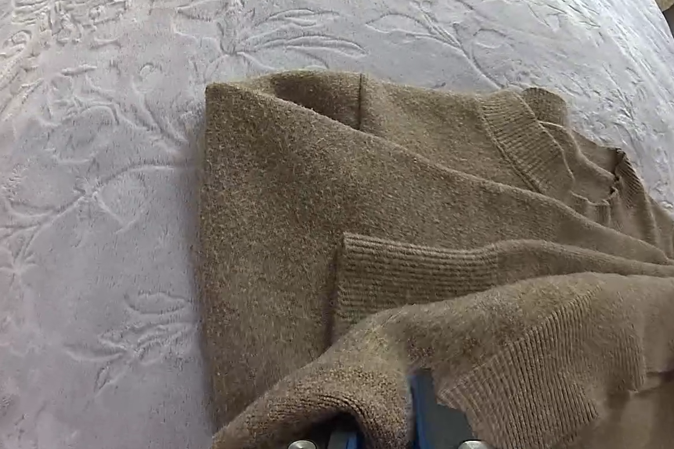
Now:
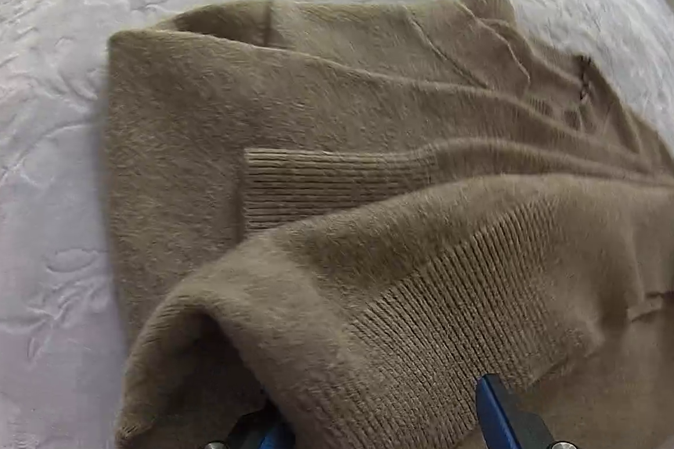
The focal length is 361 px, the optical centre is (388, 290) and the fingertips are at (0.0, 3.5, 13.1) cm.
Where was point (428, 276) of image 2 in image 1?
[494, 366]
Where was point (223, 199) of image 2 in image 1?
[317, 273]
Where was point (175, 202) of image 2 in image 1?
[272, 270]
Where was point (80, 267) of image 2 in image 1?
[164, 311]
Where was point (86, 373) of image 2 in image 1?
[159, 411]
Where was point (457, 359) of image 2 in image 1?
[504, 434]
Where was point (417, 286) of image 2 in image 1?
[485, 374]
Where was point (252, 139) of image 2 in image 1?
[347, 222]
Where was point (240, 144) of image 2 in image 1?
[336, 225]
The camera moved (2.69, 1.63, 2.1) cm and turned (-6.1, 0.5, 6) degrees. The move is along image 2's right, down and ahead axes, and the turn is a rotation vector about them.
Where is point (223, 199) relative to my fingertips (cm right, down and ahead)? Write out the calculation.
In image 1: (317, 273)
Lens distortion: too large to triangulate
Depth by eye ≈ 14.2 cm
Right of the camera ≈ -7.2 cm
Down from the camera ≈ -4.0 cm
Offset = (right, down, depth) - fingertips = (-7.2, -4.0, 14.2) - (0.0, 3.5, 13.1) = (-7.2, -7.5, 1.1) cm
Between the fingers? no
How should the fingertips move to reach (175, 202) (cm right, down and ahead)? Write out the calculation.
In image 1: (272, 270)
Lens distortion: too large to triangulate
Depth by eye ≈ 13.7 cm
Right of the camera ≈ -9.6 cm
Down from the camera ≈ -3.9 cm
Offset = (right, down, depth) - fingertips = (-9.6, -3.9, 13.7) - (0.0, 3.5, 13.1) = (-9.6, -7.4, 0.6) cm
Between the fingers? no
